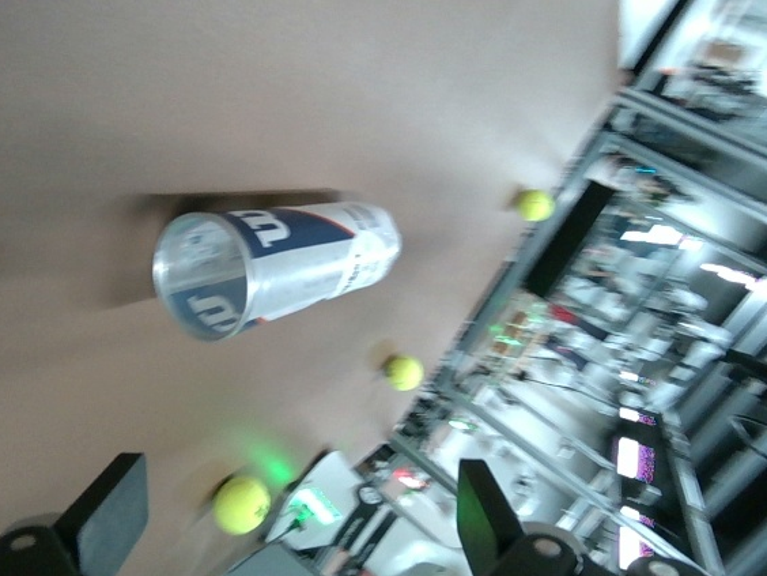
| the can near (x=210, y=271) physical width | 2.7 in |
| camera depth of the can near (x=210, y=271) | 13.2 in |
